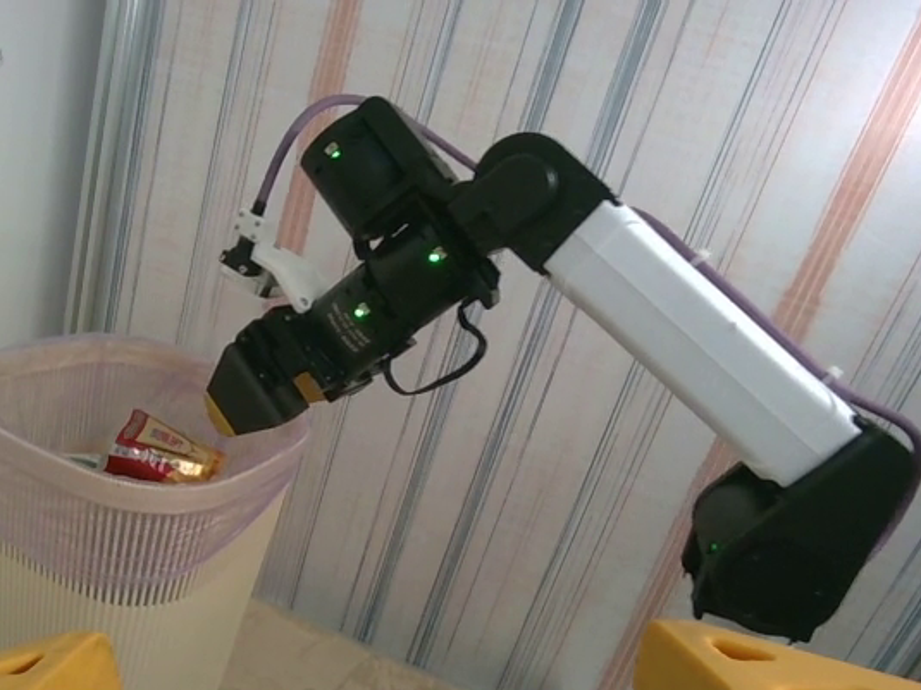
Lateral shift needed to align the end effector with the bin located at <80, 551>?
[A] 19.3 centimetres to the left
[B] 19.3 centimetres to the right
[A]
Would the hand remain short of the bin located at <80, 551> following a 13 centimetres forward move along its axis?
[A] Yes
[B] No
[A]
